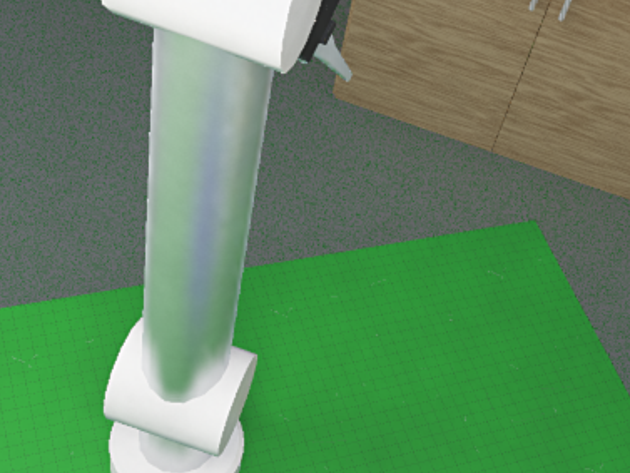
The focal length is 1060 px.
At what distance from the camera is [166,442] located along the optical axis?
0.72m

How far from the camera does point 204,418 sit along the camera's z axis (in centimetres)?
68.3

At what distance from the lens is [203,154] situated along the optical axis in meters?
0.51

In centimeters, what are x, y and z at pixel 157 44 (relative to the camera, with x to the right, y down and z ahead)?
(-6.9, -8.4, 47.9)

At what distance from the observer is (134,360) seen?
68.9cm

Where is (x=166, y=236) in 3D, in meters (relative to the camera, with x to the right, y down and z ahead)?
(-0.077, 0.000, 0.564)

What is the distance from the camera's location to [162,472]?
0.76 metres

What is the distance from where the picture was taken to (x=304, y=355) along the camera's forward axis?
0.88 m

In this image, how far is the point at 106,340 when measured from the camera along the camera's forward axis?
2.826 ft

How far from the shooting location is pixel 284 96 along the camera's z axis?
235.5 cm

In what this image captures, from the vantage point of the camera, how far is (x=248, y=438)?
0.82 meters

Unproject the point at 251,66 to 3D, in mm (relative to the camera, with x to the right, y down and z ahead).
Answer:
(-28, -75, 474)
